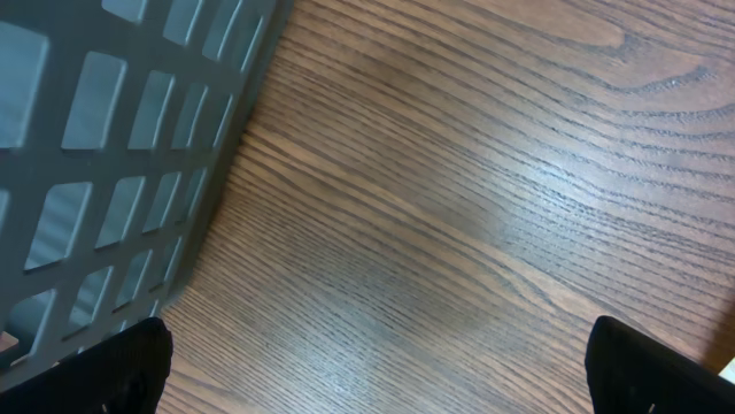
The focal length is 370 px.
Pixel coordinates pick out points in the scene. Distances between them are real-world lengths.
Prompt: Report the point-to-point distance between pixel (59,176) and pixel (102,346).
Response: 5.0 cm

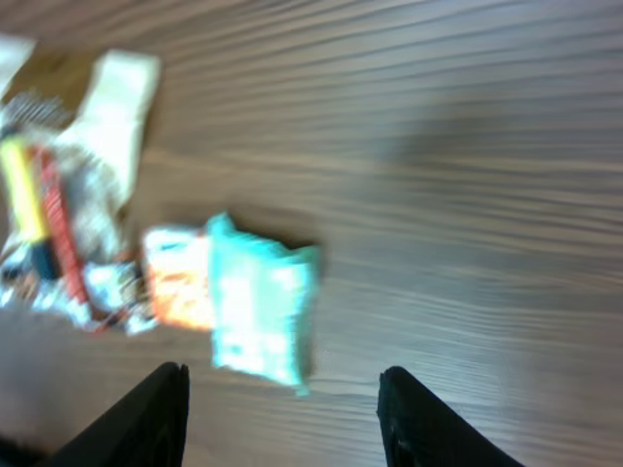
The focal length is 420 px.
Prompt: Report the point-to-point distance between pixel (579,145) and pixel (187,336).
Response: 30.3 cm

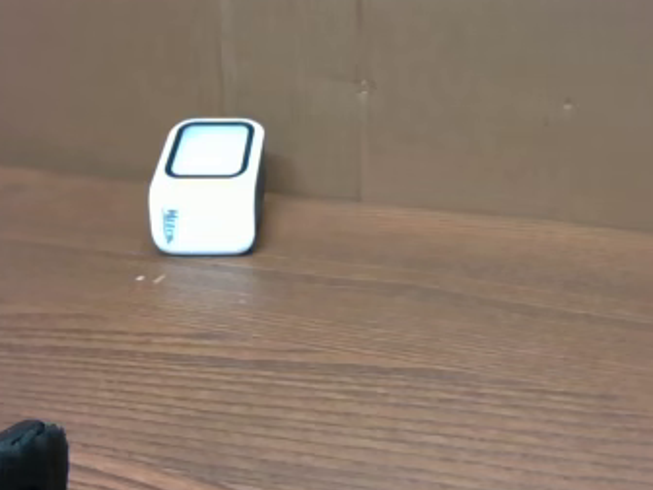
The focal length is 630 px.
Prompt: Report the point-to-point distance between pixel (82,280) and pixel (84,323).
Response: 6.7 cm

